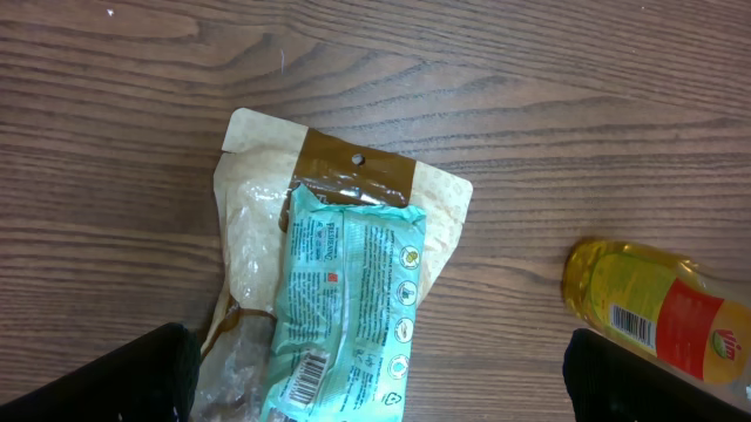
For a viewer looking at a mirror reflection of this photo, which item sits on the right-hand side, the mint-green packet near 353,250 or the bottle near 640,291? The mint-green packet
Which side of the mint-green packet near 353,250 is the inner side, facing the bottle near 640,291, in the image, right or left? Right
